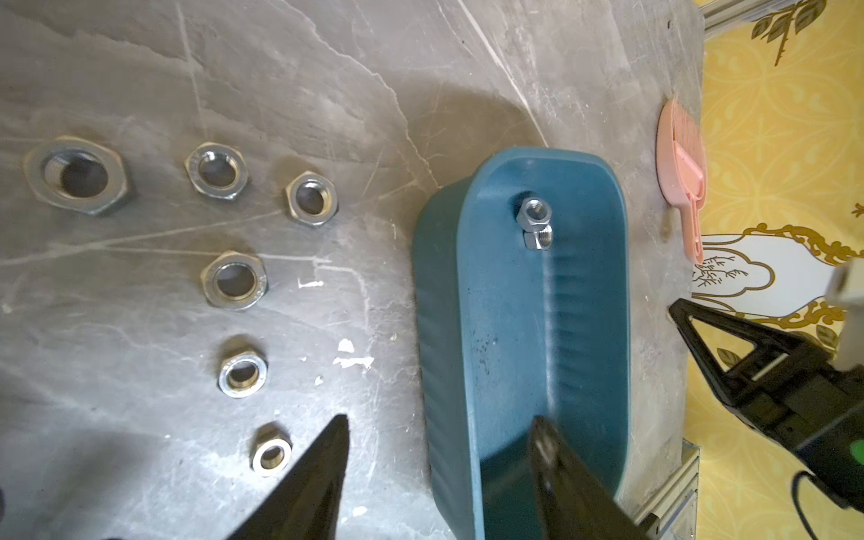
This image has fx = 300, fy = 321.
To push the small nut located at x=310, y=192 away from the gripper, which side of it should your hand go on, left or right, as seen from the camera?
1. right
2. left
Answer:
1
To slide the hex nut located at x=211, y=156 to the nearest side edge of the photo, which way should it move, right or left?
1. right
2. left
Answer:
2
